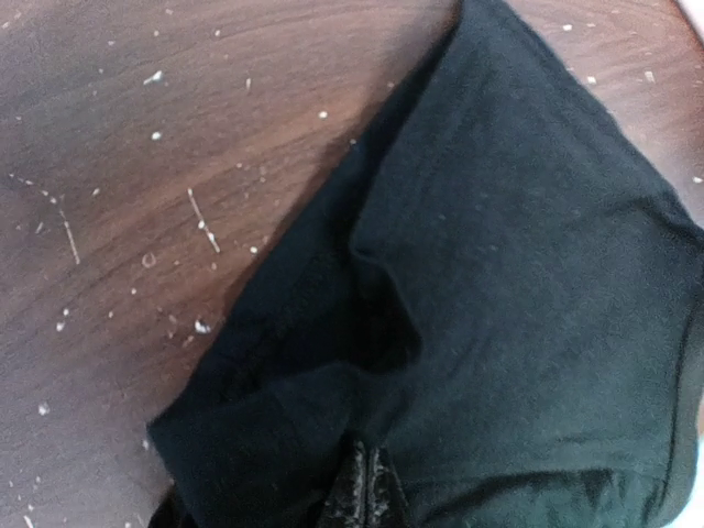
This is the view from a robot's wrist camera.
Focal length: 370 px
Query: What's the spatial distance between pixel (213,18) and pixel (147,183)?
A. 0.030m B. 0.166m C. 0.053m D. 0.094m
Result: C. 0.053m
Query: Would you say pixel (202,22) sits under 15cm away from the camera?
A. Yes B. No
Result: A. Yes
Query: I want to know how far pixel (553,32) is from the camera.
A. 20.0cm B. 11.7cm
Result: B. 11.7cm
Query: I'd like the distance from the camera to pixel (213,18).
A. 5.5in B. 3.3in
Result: B. 3.3in
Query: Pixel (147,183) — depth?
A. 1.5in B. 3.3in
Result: B. 3.3in
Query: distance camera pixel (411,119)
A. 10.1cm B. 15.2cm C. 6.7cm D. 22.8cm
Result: A. 10.1cm
